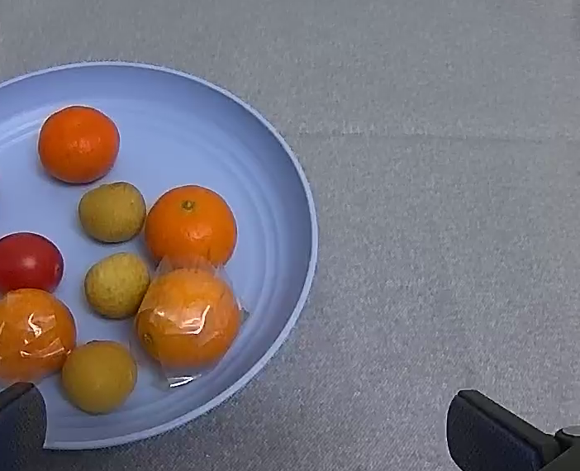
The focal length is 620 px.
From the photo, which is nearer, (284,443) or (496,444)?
(496,444)

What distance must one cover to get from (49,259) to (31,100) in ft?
0.340

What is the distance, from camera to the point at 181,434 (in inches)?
8.85

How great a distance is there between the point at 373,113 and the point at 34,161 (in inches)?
7.14

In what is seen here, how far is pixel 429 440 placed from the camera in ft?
0.773

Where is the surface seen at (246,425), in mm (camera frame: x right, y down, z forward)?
(-16, 73, 230)

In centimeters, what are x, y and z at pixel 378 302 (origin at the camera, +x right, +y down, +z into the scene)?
(3.9, 2.9, 27.0)

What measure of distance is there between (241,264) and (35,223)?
96 millimetres

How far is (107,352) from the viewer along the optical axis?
215 mm

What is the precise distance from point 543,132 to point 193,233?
0.226m

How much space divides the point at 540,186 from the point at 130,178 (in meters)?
0.218

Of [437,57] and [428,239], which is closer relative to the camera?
[428,239]

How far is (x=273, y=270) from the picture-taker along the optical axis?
25.9cm

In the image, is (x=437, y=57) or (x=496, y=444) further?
(x=437, y=57)

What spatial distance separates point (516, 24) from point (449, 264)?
21.9cm

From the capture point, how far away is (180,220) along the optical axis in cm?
24.5

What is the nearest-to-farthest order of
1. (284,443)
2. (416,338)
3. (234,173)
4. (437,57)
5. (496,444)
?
(496,444), (284,443), (416,338), (234,173), (437,57)

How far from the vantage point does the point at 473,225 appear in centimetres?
30.3

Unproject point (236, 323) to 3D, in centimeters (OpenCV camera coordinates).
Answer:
(-2.0, 3.2, 22.6)

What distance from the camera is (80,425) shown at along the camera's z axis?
0.212 m

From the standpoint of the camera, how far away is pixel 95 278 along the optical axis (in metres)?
0.233

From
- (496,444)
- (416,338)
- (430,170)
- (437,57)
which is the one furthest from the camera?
(437,57)

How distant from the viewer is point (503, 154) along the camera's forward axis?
334 mm
